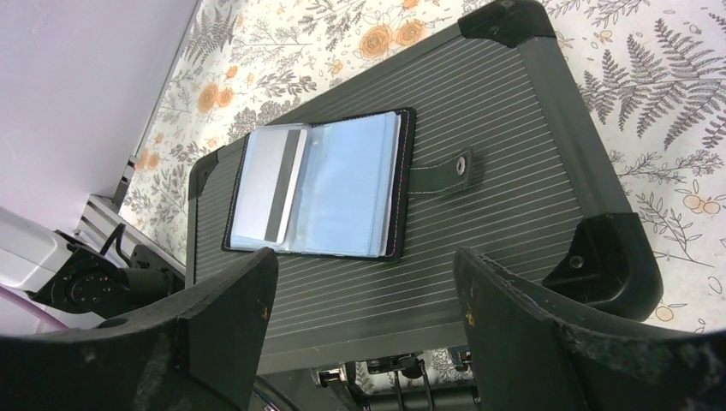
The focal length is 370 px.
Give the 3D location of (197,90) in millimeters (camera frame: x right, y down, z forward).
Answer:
(-257, -181, 558)

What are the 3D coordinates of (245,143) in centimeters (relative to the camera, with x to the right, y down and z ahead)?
(-10.4, -5.7, 31.7)

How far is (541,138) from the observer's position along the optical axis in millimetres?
201

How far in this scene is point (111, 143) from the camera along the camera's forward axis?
665 mm

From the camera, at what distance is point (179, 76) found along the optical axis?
1.944 feet

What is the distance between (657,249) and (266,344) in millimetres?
277

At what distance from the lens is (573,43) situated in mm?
301

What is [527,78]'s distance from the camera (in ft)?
0.697

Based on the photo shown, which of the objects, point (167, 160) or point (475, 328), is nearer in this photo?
point (475, 328)

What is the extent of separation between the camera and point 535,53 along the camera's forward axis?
21.2cm

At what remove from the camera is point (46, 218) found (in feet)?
2.055

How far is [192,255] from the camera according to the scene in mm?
325

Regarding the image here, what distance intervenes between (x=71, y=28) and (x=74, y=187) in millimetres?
258

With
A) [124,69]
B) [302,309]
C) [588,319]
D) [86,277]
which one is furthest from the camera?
[124,69]

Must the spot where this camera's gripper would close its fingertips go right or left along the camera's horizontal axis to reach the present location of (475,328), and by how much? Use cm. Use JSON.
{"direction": "right", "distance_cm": 3.7}

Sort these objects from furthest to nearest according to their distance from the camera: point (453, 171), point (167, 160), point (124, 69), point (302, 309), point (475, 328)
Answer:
point (124, 69)
point (167, 160)
point (302, 309)
point (453, 171)
point (475, 328)

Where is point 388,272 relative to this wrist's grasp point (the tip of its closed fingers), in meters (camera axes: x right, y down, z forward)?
(0.014, 0.020, 0.077)

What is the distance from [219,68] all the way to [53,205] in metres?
0.387

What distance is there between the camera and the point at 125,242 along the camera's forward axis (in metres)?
0.570

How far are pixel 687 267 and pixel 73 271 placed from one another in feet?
1.748

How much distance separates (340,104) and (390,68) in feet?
0.151

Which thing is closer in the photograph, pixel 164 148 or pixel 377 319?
pixel 377 319

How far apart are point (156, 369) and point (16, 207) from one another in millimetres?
743

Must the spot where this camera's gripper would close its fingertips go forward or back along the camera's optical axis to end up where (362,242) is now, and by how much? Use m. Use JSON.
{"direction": "forward", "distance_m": 0.080}

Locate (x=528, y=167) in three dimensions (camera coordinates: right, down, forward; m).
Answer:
(0.088, -0.023, 0.201)

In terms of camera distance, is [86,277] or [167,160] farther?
[167,160]

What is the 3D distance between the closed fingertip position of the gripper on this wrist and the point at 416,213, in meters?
0.085
